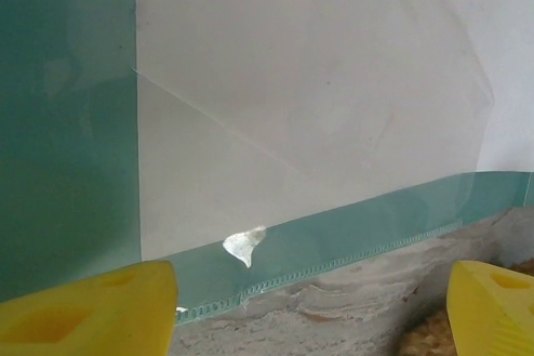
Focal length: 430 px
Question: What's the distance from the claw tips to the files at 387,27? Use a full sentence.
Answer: Right now, the files at 387,27 are 9.0 cm from the gripper tips.

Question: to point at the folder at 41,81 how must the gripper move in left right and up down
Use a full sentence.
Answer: In the plane at right angles to the fingers, the tool must move to align with the folder at 41,81 by 5.7 cm to the left and 4.2 cm up.

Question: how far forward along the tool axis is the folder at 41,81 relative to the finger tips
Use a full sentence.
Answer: The forward distance from the fingertips along the tool axis to the folder at 41,81 is 1.4 cm.

